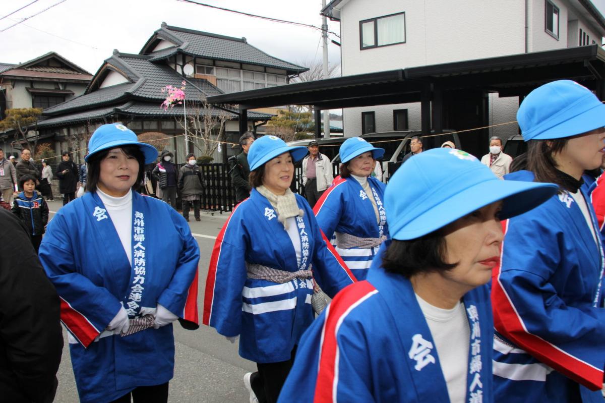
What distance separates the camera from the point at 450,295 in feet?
4.68

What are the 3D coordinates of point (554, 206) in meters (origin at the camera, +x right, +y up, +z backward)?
(0.96, -0.02, -1.83)

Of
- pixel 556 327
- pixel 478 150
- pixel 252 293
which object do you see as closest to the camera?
pixel 556 327

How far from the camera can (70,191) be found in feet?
52.2

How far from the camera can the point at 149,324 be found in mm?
2568

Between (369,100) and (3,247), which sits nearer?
(3,247)

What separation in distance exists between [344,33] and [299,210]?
57.2 feet

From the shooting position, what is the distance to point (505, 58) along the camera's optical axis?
9.89m

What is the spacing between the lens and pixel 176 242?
9.05 ft

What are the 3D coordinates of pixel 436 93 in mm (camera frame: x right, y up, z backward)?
(3333, 2686, -11945)

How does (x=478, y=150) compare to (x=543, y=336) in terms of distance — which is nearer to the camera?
(x=543, y=336)

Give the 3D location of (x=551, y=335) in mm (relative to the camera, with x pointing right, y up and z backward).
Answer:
(886, -475, -1705)

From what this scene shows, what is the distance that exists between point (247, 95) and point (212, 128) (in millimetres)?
7343

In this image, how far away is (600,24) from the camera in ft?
71.6

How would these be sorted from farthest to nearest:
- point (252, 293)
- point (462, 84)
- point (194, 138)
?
1. point (194, 138)
2. point (462, 84)
3. point (252, 293)

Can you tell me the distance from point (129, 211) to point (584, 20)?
949 inches

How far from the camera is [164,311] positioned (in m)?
2.58

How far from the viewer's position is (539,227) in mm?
1781

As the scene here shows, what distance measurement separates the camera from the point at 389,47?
18031 mm

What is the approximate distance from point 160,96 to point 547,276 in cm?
2223

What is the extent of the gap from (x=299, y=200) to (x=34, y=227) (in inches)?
223

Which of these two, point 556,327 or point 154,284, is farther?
point 154,284

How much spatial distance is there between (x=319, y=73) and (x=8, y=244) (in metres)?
38.1
